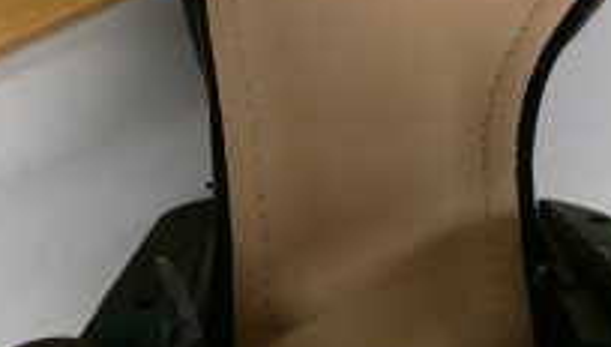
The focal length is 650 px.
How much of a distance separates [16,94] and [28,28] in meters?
0.02

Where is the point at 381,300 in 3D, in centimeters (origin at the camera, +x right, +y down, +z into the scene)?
(1.1, 1.8, 9.2)

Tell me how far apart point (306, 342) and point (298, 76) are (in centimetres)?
3.9

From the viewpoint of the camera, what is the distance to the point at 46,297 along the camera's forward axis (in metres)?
0.14

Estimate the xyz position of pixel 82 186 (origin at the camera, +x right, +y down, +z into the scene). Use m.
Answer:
(-0.049, 0.003, 0.145)

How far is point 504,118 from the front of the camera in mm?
96

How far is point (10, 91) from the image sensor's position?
143 mm

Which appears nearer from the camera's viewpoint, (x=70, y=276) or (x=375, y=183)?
(x=375, y=183)

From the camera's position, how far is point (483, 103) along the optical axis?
3.78 inches

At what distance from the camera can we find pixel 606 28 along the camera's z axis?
0.500 ft

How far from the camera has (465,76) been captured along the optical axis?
0.10 metres

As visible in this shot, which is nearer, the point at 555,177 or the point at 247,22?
the point at 247,22

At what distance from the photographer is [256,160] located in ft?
0.31

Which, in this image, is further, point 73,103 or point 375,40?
point 73,103

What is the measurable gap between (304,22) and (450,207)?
0.04 m

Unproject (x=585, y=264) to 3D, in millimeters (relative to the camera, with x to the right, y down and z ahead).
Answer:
(38, 12, 86)

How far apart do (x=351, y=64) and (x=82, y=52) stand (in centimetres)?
7.3

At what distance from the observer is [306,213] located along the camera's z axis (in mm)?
94

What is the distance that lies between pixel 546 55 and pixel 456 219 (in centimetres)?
2.8

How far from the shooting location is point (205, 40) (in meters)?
0.10
